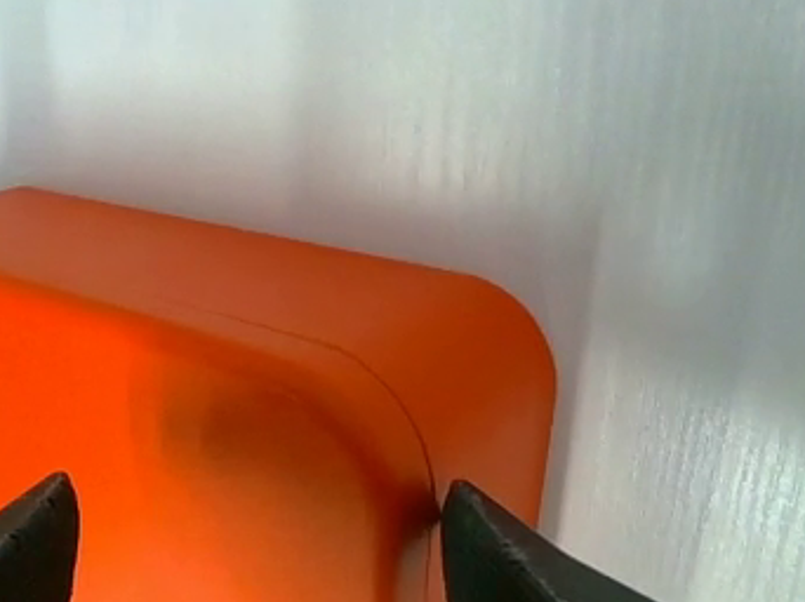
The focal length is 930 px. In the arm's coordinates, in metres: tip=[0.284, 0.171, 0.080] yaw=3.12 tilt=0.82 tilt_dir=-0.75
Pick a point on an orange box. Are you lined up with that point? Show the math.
Orange box: at (262, 410)
Where the gripper would land if lowered vertically: (270, 490)
Offset right in the image: about -0.001 m
Offset up in the image: about 0.014 m
Image right, in the arm's axes = (cos(yaw), sin(yaw)) = (cos(3.12), sin(3.12)) = (-1.000, 0.022)
Image up, in the arm's axes = (-sin(yaw), cos(yaw)) = (-0.022, -1.000)
Move = offset right * image right + offset up * image up = -0.001 * (-1.000, 0.022) + 0.014 * (-0.022, -1.000) = (0.001, -0.014) m
Goal = tip + move = (0.284, 0.171) + (0.001, -0.014) = (0.285, 0.157) m
Length of the move = sqrt(0.001^2 + (-0.014)^2) = 0.014 m
Lined up (within 0.02 m)? 0.014 < 0.02, so yes
